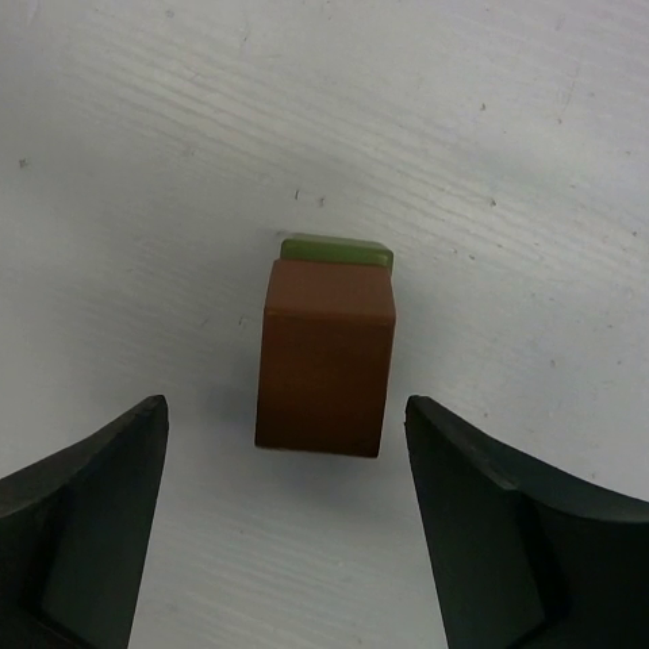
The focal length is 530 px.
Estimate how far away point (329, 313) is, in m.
0.117
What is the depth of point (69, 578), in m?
0.083
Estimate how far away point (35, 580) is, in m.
0.072
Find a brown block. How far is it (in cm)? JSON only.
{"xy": [330, 311], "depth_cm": 11.7}
